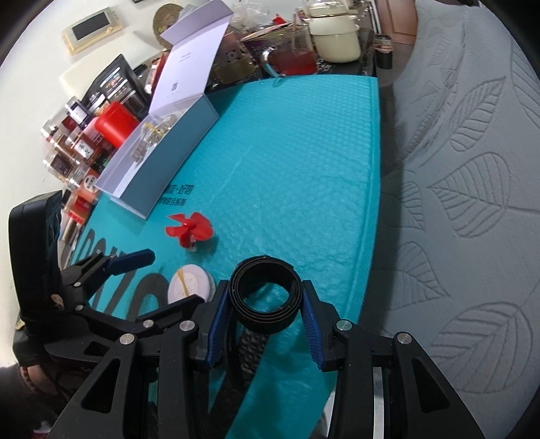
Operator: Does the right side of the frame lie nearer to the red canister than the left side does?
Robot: no
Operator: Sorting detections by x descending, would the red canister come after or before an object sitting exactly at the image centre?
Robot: after
